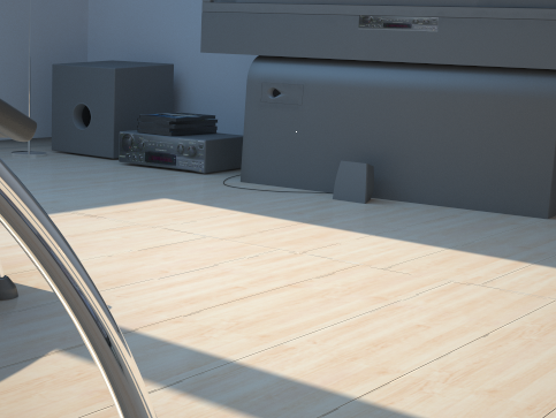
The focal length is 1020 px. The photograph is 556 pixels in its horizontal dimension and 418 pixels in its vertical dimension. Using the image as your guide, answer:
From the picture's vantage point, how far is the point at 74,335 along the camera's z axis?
1.82 meters

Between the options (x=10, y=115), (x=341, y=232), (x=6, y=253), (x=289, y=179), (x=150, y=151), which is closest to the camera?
(x=10, y=115)

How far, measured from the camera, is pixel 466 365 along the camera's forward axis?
1.75m

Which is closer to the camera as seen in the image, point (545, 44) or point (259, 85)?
point (545, 44)

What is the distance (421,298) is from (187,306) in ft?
1.71

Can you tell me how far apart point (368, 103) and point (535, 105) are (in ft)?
1.99

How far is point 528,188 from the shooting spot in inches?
136

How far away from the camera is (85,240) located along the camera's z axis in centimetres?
270

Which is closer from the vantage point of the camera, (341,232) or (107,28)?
(341,232)

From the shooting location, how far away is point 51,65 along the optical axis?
5.02m

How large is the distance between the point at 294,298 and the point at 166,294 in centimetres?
27

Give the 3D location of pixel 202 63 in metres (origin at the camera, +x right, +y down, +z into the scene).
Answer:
(-0.36, -0.68, 4.80)

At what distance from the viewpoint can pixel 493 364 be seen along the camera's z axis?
1.77 meters

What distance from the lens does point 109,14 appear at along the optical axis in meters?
5.10

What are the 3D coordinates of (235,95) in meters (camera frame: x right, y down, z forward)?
(-0.20, -0.52, 4.70)

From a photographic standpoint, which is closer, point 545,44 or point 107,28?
point 545,44

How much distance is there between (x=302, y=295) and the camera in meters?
2.20

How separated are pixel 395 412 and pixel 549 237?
5.60 ft

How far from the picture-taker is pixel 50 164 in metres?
4.31

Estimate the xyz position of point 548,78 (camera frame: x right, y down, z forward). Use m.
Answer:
(0.90, -0.43, 3.42)

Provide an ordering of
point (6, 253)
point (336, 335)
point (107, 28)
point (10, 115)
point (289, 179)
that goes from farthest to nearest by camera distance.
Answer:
point (107, 28), point (289, 179), point (6, 253), point (10, 115), point (336, 335)

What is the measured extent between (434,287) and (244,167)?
5.79 feet

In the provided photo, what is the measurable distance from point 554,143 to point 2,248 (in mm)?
1845
